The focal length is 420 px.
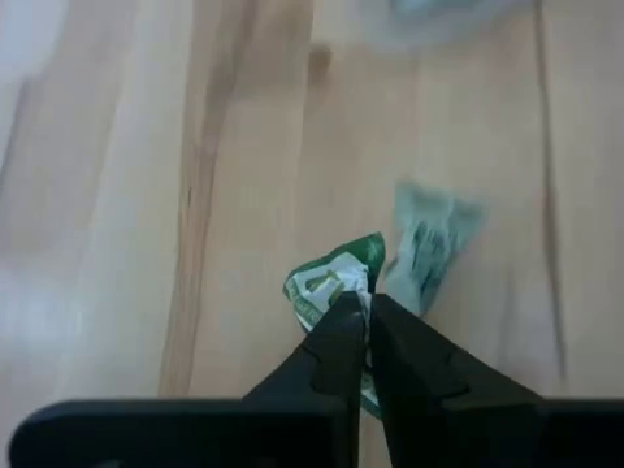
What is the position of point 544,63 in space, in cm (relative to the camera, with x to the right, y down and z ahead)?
(9.5, -7.0, 16.8)

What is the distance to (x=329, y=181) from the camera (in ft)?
0.576

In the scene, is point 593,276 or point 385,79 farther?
point 385,79

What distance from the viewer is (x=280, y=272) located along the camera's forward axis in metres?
0.168

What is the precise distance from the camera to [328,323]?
86mm

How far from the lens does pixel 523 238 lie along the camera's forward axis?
0.146 meters

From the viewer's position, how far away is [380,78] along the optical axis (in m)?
0.186

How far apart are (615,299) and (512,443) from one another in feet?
0.404

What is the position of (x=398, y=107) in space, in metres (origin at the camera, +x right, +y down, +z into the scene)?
(0.037, -0.054, 0.179)

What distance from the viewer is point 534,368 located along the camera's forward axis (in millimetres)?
132

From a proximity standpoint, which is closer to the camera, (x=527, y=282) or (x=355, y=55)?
(x=527, y=282)

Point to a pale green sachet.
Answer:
(330, 281)

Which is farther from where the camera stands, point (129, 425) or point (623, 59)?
point (623, 59)

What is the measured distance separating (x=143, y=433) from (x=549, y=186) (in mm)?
158

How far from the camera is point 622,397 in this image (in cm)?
12.6

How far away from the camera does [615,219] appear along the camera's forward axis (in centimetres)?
14.0

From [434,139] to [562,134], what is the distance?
4.7 centimetres

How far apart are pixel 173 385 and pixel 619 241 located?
0.170 meters
